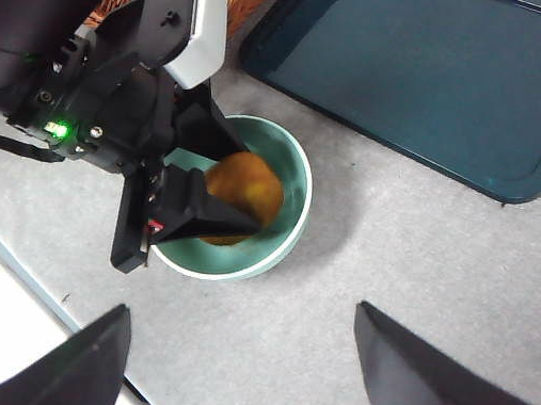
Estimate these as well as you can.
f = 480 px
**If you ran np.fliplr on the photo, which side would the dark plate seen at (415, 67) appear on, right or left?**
Left.

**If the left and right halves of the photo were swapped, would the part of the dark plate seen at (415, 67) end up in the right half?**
No.

